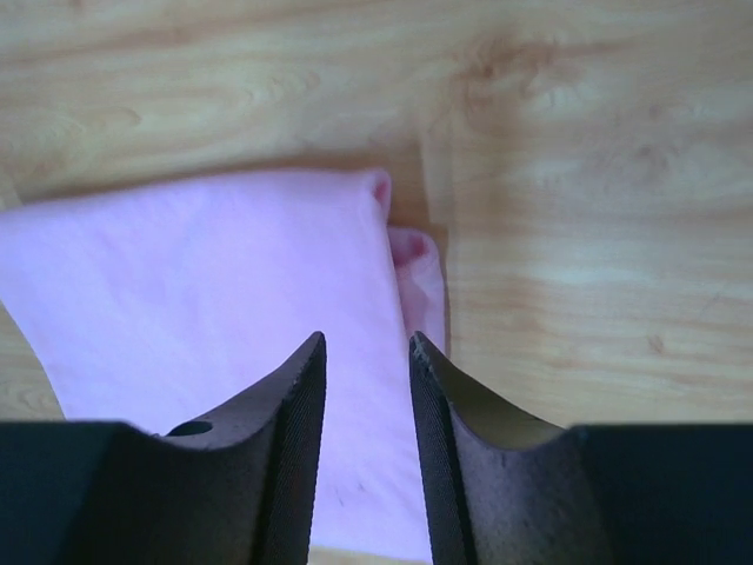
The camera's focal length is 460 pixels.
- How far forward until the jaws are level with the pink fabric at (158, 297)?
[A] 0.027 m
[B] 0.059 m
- [B] 0.059 m
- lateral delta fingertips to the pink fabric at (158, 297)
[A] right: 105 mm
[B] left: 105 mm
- [B] left: 105 mm
